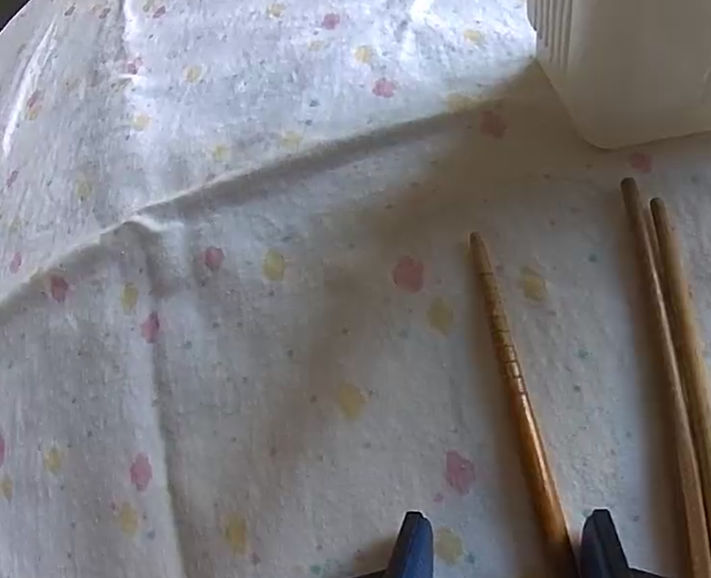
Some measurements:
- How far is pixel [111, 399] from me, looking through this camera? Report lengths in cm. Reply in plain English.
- About 15.9 centimetres.
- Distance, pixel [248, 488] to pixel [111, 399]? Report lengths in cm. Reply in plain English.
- 5.2 centimetres or so.
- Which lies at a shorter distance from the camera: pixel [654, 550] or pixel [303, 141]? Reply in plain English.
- Pixel [654, 550], by the look of it.
